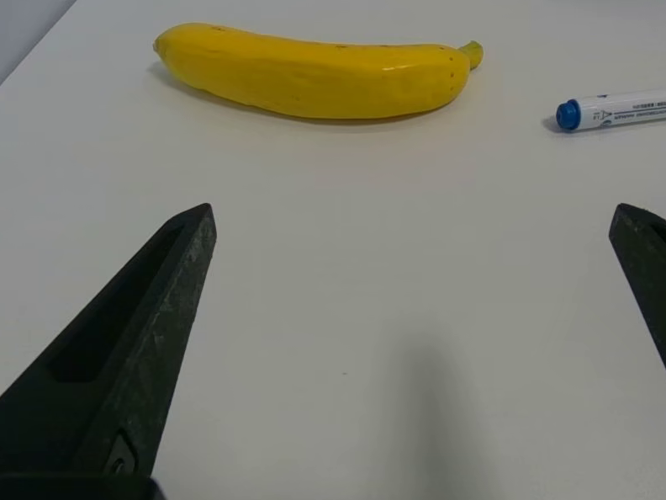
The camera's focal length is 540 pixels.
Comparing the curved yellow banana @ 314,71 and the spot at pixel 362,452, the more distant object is the curved yellow banana @ 314,71.
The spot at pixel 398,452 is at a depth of 172 mm.
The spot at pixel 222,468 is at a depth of 175 mm.
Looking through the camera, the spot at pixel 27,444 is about 68 mm away.
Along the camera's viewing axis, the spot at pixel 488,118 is 290 mm out.
